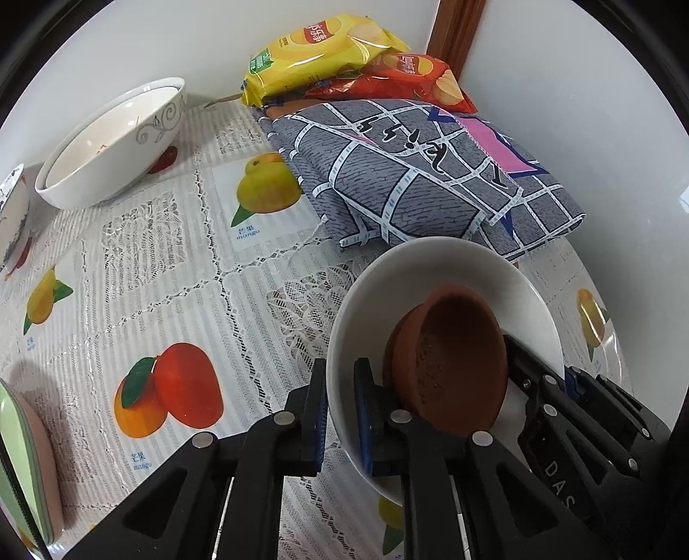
**Question:** Answer this for the image: pixel (x=314, y=445) closer to the camera than the white plate at pixel (x=435, y=267)?
**Answer:** yes

**Question:** In this picture, how far from the camera is the folded grey patterned cloth at pixel (x=414, y=172)? Report lengths in inches. Just the number.
**Answer:** 5

**Question:** What's farther from the viewpoint: the small brown clay bowl at pixel (x=457, y=362) or pixel (x=214, y=444)?
**Answer:** small brown clay bowl at pixel (x=457, y=362)

**Question:** From where the camera sits, does pixel (x=478, y=415) lie nearer than pixel (x=205, y=302)?
**Answer:** yes

**Question:** If I drew a straight line from the small brown clay bowl at pixel (x=457, y=362) to the white plate at pixel (x=435, y=267), how long would it be? Report lengths in inches. Just the number.
**Answer:** 2

**Question:** Estimate depth: pixel (x=225, y=359). Report lengths in inches. Just the number.
**Answer:** 5

**Question:** How distant is pixel (x=214, y=444) from the folded grey patterned cloth at pixel (x=414, y=172)? Report lengths in inches. Just the number.
**Answer:** 6

**Question:** Measure the straight-line distance from pixel (x=205, y=302) to pixel (x=478, y=415). Report lengths in inches. Just the number.
**Answer:** 7

